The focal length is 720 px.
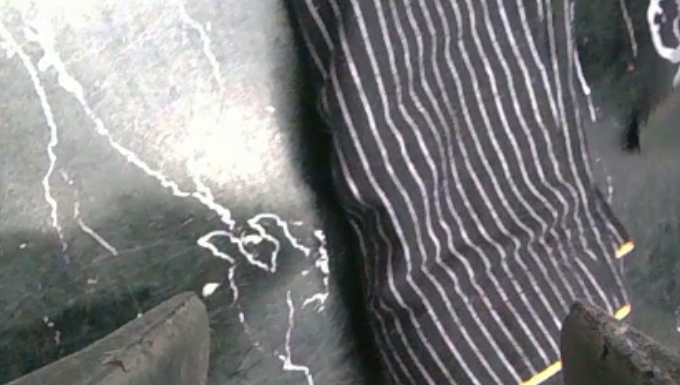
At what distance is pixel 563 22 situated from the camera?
0.640 feet

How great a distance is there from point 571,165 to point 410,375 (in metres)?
0.074

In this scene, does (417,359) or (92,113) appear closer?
(92,113)

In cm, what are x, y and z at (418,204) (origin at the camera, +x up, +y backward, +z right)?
(-0.3, -17.7, 2.0)

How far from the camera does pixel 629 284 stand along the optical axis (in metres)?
0.264

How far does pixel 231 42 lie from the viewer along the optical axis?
0.166 metres

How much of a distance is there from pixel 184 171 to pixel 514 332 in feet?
0.305

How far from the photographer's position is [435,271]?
0.598 ft

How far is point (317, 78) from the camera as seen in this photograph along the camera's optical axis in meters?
0.175

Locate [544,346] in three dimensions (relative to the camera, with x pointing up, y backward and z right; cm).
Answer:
(-4.1, -18.6, 5.5)

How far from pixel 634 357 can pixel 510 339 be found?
0.082m

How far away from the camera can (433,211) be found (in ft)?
0.590

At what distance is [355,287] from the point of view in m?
0.194

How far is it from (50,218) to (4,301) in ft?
0.062

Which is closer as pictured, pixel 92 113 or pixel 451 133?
pixel 92 113

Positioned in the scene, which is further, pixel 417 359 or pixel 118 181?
pixel 417 359

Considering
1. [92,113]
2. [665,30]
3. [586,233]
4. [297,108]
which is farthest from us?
[665,30]

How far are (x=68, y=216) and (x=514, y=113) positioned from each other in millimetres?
111

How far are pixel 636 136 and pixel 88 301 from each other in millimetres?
191

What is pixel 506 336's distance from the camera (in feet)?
0.603

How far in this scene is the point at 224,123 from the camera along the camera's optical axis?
16.7cm

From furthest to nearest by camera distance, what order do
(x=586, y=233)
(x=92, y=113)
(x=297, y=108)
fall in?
(x=586, y=233), (x=297, y=108), (x=92, y=113)

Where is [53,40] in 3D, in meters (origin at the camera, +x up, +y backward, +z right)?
(0.029, -0.146, -0.056)
